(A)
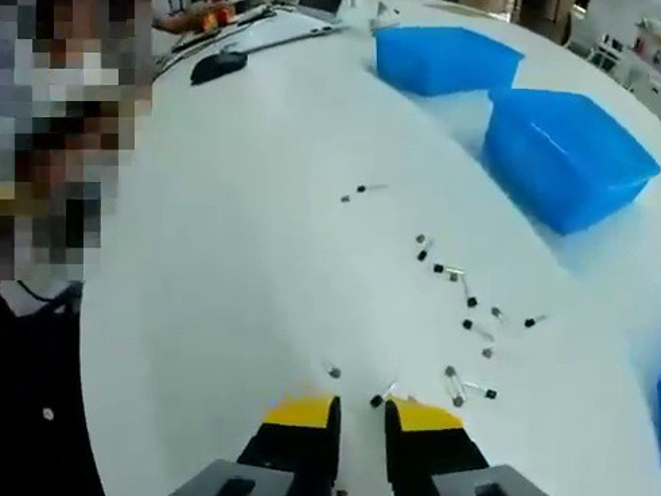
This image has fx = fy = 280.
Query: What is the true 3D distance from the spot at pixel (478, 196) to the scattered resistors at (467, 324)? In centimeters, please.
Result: Approximately 9.5 centimeters.
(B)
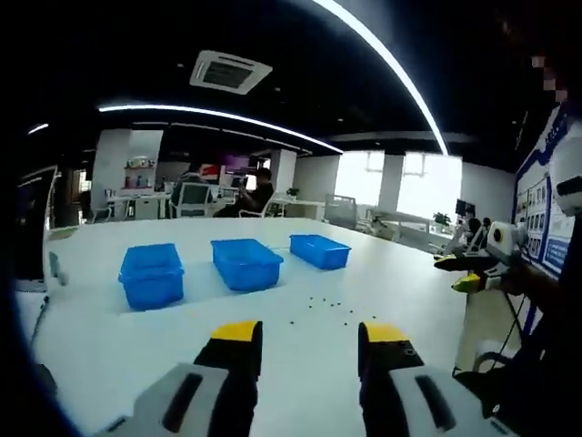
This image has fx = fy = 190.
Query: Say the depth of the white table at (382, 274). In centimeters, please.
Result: 50.9 centimeters from the camera.
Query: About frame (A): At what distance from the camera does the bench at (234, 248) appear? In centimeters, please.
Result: It's about 17.6 centimeters away.
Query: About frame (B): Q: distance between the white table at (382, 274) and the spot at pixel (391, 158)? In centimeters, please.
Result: approx 485.5 centimeters
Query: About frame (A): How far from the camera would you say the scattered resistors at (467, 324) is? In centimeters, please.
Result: Roughly 13.0 centimeters.
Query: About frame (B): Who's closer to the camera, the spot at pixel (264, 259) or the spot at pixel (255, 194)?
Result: Looks like the spot at pixel (264, 259).
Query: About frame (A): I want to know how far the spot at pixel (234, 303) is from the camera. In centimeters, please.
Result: That's 15.5 centimeters.
